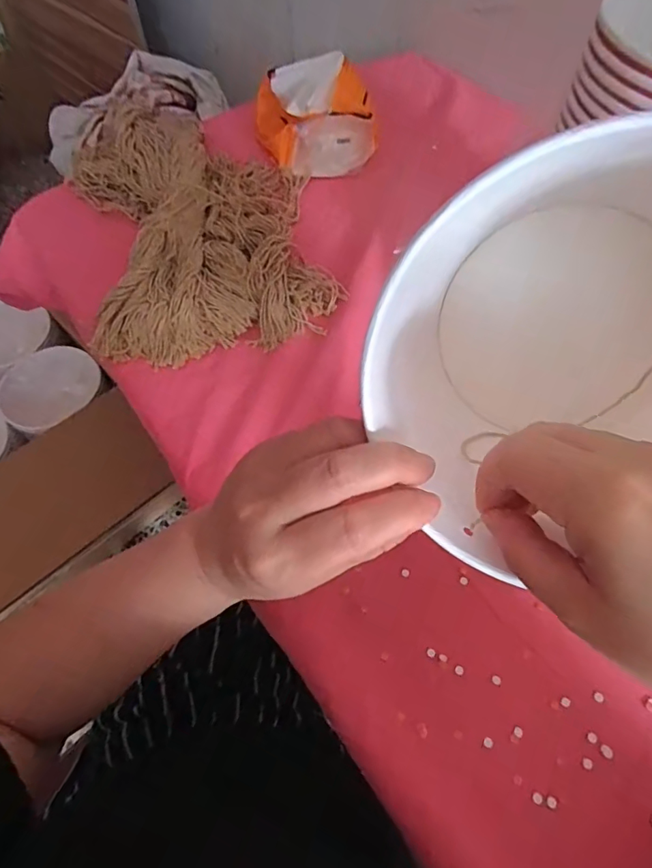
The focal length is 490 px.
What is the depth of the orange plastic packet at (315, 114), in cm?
54.9
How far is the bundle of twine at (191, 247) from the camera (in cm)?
48.5
